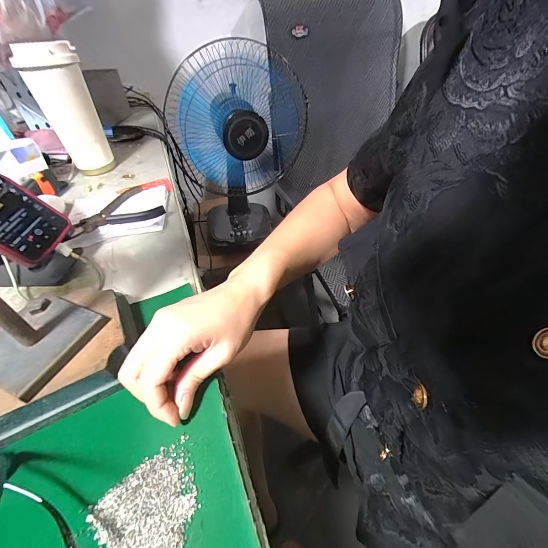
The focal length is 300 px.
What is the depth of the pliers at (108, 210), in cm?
45.3
